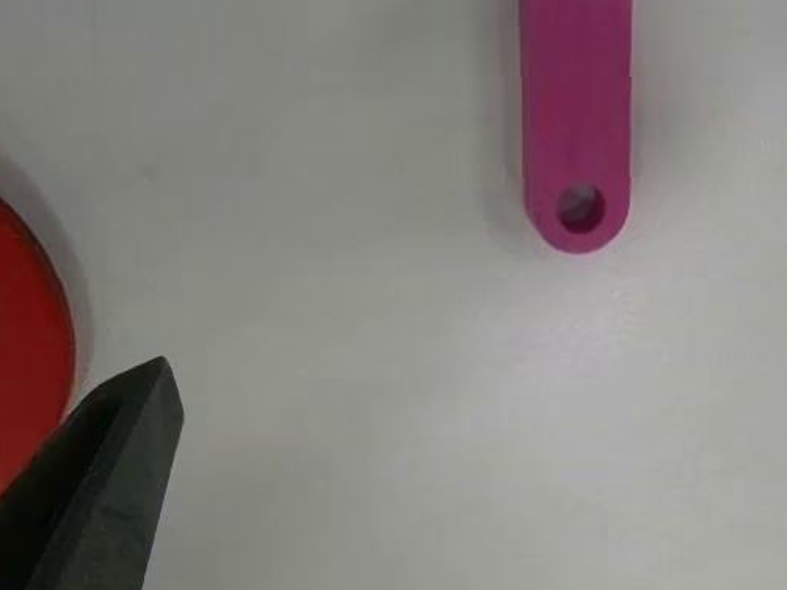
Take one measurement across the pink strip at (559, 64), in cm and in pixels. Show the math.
Real size ≈ 1.8 cm
Edge pixels: (521, 64), (629, 64)
Apparent size = 629 − 521 = 108 px
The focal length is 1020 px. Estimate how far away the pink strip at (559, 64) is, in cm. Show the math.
Depth = focal length × real size / apparent size = 1020 × 1.8 / 108 = 17.0 cm
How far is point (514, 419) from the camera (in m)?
0.204
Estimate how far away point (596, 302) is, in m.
0.196
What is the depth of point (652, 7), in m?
0.173
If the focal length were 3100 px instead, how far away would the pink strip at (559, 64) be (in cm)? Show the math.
Depth = focal length × real size / apparent size = 3100 × 1.8 / 108 = 51.7 cm
